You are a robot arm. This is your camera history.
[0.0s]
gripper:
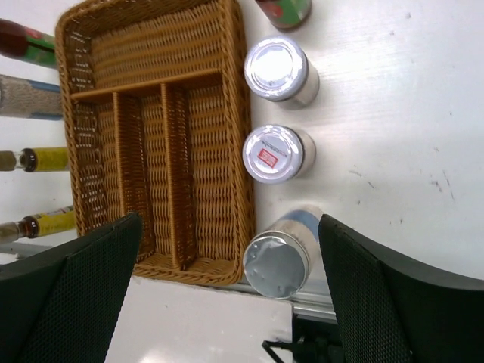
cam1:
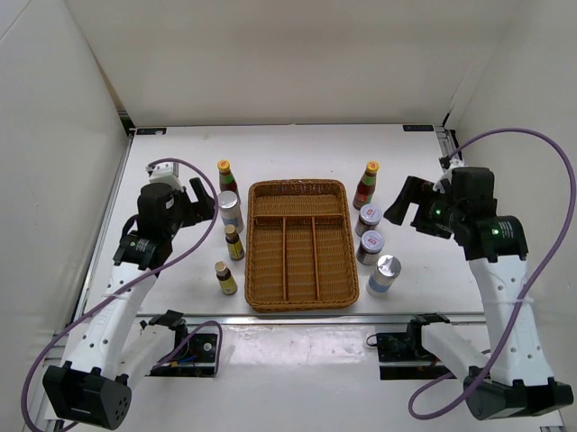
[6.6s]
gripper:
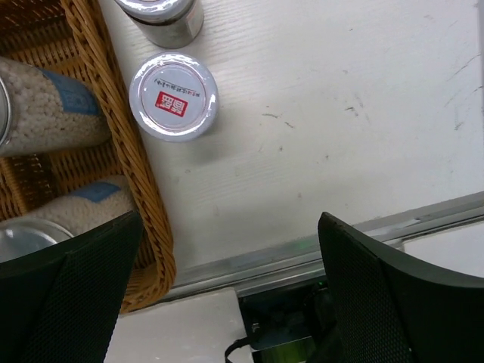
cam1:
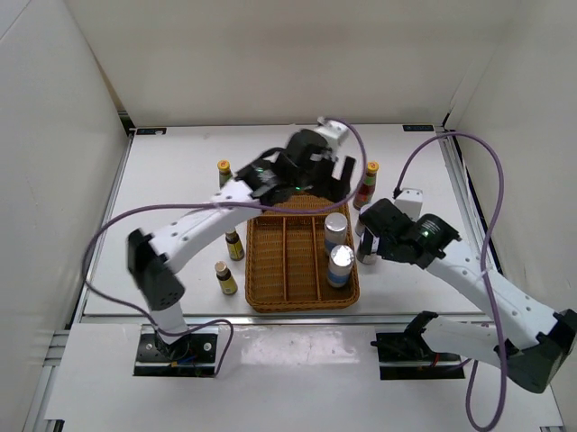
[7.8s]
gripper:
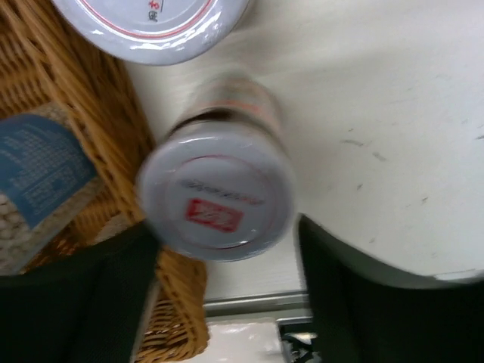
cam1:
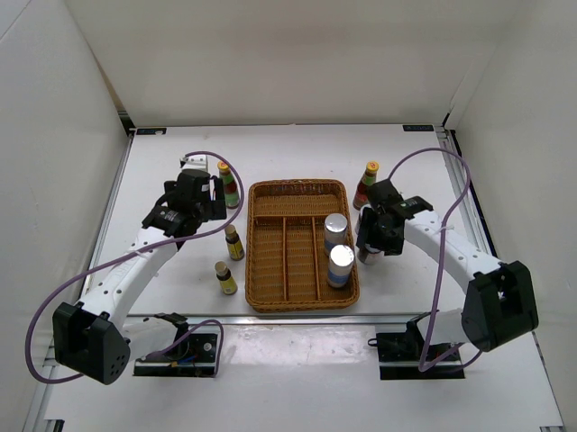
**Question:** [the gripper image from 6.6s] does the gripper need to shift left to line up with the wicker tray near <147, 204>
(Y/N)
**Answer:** Y.

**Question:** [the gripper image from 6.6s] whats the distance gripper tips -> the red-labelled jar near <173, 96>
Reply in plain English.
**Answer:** The gap from the gripper tips to the red-labelled jar near <173, 96> is around 10.2 cm.

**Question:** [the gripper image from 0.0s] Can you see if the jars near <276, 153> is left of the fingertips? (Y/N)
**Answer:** N.

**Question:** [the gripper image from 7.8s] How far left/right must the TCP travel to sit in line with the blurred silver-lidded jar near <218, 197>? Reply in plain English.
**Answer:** Relative to the jaws, the side-to-side position of the blurred silver-lidded jar near <218, 197> is 0.3 cm left.

